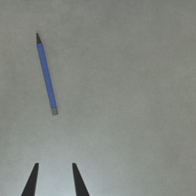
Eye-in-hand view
What distance is the pen located at (x=46, y=75) from the camera at? (Unit: millimetres) The camera is 334 mm from the pen located at (x=46, y=75).
Checking: how far is the spot at (x=27, y=136) from the pen located at (x=46, y=75)? (Unit: millimetres) Around 115 mm, point to point.
is the spot at (x=60, y=113) further away than 240 mm from cam yes
What is the distance between the spot at (x=60, y=113) and the spot at (x=120, y=136), measured point to point? (Unit: millimetres) About 116 mm, straight-line.
Give me the range from the camera to the spot at (x=98, y=33). (Unit: millimetres) 351 mm, roughly.
i need the depth for the spot at (x=151, y=24)
(Unit: millimetres) Estimated at 368 mm.
